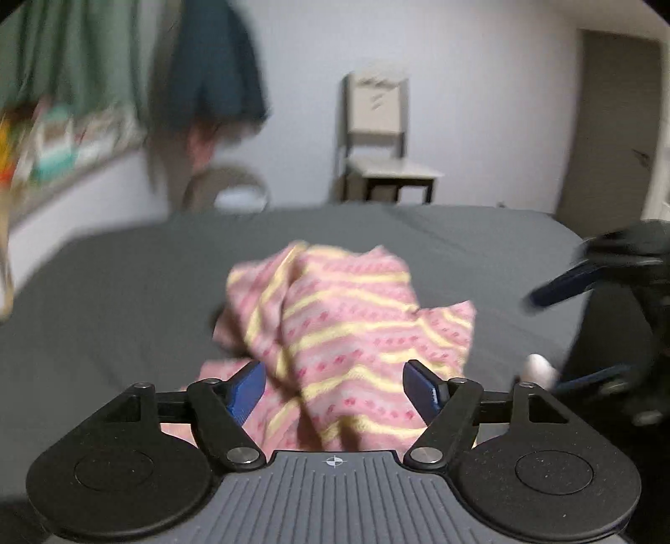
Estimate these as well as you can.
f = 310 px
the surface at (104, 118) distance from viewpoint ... 0.84 m
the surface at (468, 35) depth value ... 1.44 m
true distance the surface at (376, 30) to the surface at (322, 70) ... 0.43 m
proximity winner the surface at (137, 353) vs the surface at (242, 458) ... The surface at (242, 458)
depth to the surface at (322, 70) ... 1.45 m
